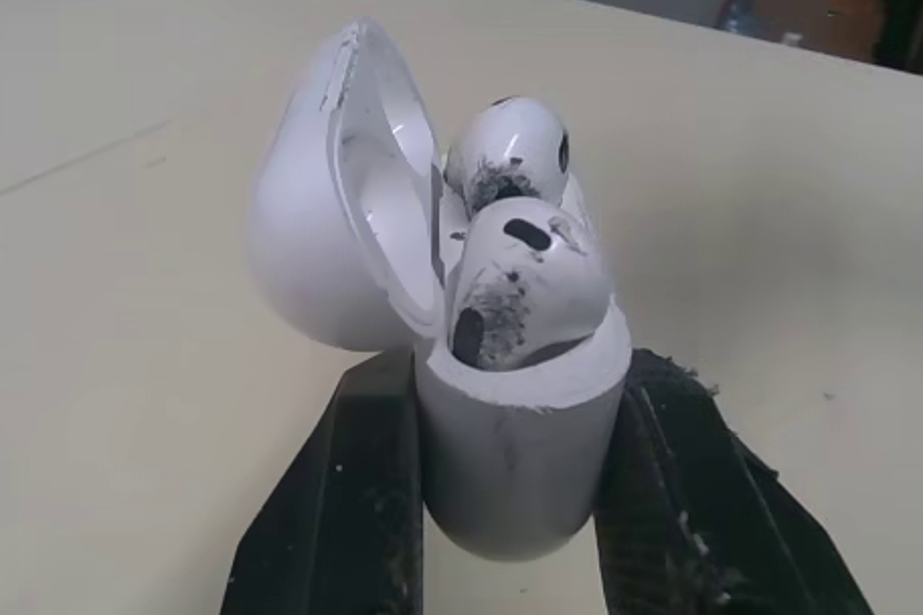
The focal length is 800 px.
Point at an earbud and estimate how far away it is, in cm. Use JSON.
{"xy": [531, 286], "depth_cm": 6.9}
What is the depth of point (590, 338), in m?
0.071
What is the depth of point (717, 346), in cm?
21.6
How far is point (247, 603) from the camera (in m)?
0.060
